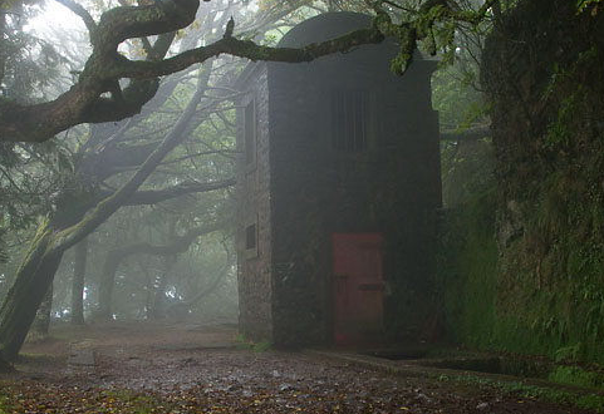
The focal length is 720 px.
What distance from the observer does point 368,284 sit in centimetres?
1604

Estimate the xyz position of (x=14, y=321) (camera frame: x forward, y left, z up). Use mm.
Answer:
(15675, 6300, -2515)

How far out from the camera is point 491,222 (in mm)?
13723

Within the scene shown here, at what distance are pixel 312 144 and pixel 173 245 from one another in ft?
53.3

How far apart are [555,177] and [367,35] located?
154 inches

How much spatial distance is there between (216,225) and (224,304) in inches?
520

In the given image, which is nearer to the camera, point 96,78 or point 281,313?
point 96,78

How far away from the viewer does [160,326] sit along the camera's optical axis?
1086 inches

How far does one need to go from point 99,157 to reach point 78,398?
13.3 m

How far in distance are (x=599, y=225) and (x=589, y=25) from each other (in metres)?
2.92

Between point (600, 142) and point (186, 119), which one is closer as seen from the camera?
point (600, 142)

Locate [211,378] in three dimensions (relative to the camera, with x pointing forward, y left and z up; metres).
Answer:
(10.83, 1.36, -2.57)

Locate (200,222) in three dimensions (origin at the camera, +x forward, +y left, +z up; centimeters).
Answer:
(3255, 463, -71)

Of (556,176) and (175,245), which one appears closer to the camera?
(556,176)

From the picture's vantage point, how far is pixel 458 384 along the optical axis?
9012 mm

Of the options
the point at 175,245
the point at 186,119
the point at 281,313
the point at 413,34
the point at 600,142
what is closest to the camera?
the point at 413,34

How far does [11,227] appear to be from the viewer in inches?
590

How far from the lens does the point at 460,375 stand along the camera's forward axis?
30.9 feet

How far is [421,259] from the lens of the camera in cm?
1623

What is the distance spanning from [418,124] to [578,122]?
6424mm

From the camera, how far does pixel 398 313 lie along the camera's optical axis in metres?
16.0

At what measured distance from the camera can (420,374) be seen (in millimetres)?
10059

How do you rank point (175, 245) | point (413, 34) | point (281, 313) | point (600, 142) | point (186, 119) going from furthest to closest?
1. point (175, 245)
2. point (186, 119)
3. point (281, 313)
4. point (600, 142)
5. point (413, 34)
